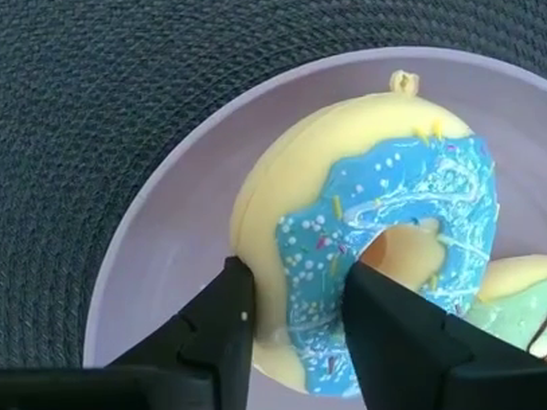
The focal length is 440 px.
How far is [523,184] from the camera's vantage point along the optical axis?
151 mm

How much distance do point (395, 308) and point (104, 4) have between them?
0.418ft

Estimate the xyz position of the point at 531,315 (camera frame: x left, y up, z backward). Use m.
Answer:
(-0.078, -0.033, -0.136)

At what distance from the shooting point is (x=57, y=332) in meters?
0.147

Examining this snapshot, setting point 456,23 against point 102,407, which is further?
point 456,23

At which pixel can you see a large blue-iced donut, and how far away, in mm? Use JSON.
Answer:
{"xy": [402, 183], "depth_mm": 96}

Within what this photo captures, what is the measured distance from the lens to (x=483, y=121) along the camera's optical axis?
0.147 metres

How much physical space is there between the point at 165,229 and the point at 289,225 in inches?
2.39

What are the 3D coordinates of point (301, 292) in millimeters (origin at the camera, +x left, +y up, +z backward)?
(-6, -18, -93)

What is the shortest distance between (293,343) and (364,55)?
9.2 cm

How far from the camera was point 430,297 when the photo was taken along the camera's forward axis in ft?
0.365

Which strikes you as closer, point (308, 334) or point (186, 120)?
point (308, 334)

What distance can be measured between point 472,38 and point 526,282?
3.17 inches

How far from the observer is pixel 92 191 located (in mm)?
144

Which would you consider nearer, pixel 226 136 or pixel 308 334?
pixel 308 334

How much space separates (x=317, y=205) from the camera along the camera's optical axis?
0.093m

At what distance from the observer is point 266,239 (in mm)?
95

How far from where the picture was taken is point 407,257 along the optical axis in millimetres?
114
